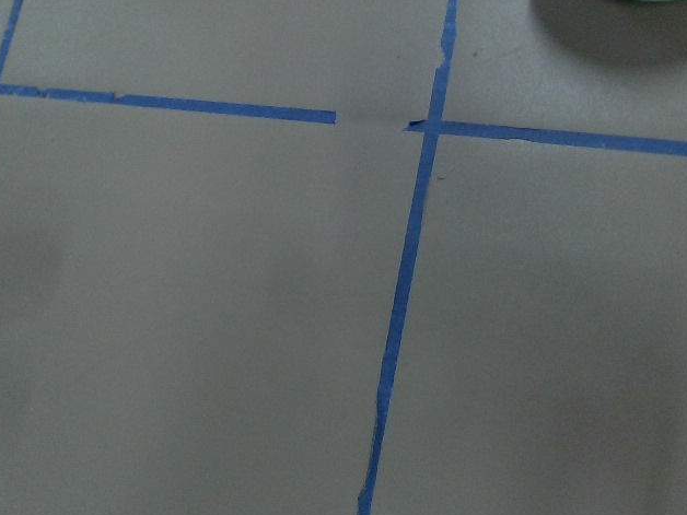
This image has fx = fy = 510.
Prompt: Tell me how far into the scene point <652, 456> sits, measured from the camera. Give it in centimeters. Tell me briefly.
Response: Point <652, 456> has a depth from the camera of 29.7 cm.

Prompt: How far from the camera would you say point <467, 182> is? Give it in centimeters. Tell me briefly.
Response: The estimated depth of point <467, 182> from the camera is 34.8 cm.

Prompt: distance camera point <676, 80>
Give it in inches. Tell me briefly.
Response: The distance between the lens and point <676, 80> is 13.0 in.

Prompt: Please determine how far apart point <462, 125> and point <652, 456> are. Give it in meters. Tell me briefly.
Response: Taking depth into account, point <462, 125> and point <652, 456> are 0.240 m apart.

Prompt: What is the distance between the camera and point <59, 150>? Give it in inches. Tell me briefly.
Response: Looking through the camera, point <59, 150> is about 16.7 in away.

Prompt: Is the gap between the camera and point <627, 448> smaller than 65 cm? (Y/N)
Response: Y

